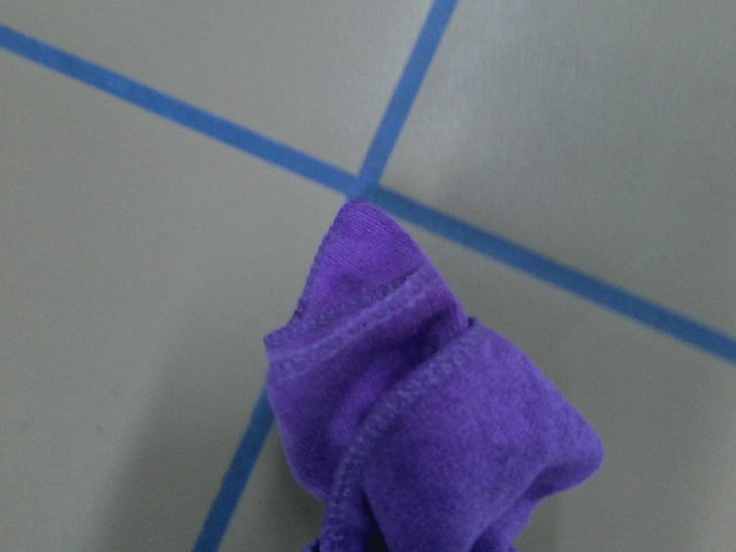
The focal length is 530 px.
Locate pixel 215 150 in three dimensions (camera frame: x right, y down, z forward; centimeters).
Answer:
(-7.9, -6.4, 27.5)

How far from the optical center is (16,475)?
10.07 inches

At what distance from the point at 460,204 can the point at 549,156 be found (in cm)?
5.1

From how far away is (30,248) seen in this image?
27.0cm

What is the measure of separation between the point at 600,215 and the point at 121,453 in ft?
0.86

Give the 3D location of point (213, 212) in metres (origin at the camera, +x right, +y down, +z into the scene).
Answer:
(-0.079, -0.032, 0.271)

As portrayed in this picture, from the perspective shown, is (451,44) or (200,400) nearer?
(200,400)

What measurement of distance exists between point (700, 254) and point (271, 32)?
24.7cm

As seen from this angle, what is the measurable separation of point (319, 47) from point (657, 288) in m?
0.21

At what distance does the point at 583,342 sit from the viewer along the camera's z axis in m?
0.26

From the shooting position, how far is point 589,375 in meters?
0.26

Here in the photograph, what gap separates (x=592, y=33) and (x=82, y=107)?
10.66 inches

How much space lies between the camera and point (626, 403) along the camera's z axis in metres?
0.25

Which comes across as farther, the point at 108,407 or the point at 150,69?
the point at 150,69

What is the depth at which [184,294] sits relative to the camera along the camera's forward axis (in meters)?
0.27

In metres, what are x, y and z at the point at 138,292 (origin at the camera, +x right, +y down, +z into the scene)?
(-0.116, 0.009, 0.266)

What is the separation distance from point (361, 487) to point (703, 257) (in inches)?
8.00

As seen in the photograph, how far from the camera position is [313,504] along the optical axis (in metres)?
0.25

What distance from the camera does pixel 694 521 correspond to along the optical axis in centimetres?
24.7

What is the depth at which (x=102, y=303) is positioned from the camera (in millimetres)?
266
